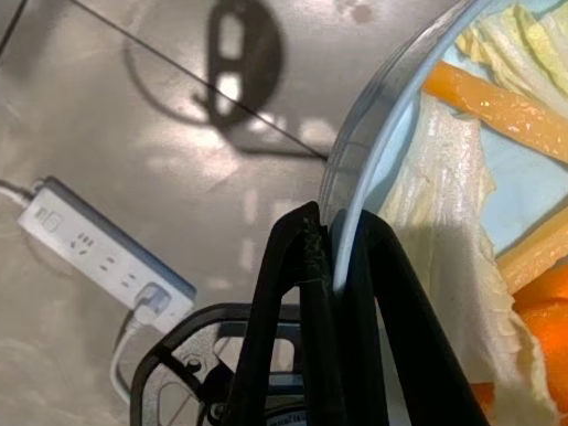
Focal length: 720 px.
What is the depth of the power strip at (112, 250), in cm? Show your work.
True size ≈ 6.2 cm
Opposite edges: (91, 278), (126, 234)
Size in the image = √((126 − 91)² + (278 − 234)²) = 56 px
Depth = focal length × true size / size in the image = 720 × 6.2 / 56 = 79.7 cm
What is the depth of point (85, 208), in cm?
79.3
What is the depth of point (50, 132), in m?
0.770
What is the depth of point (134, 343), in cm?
86.0
